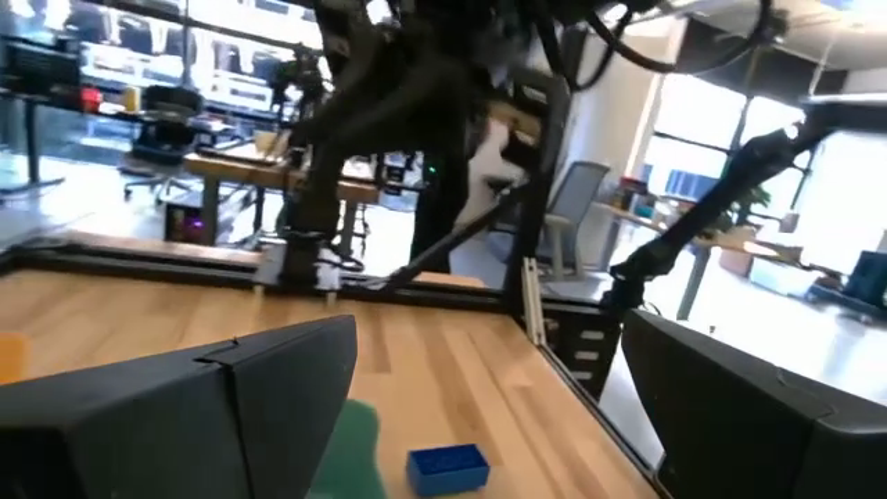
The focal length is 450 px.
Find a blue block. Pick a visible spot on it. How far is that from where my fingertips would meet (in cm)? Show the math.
Where the fingertips would meet: pixel (489, 332), depth ≈ 11.0 cm
Blue block: pixel (448, 470), depth ≈ 38.1 cm
Ahead = object depth - fingertip depth = 38.1 - 11.0 = 27.1 cm
Right of the fingertips ≈ -1.0 cm
Down from the fingertips ≈ 16.6 cm
Straight-line distance = √(ahead² + right² + down²) = √(27.1² + (-1.0)² + 16.6²) = 31.8 cm
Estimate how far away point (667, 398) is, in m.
0.087
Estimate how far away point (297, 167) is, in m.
1.922
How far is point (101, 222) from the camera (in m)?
2.999
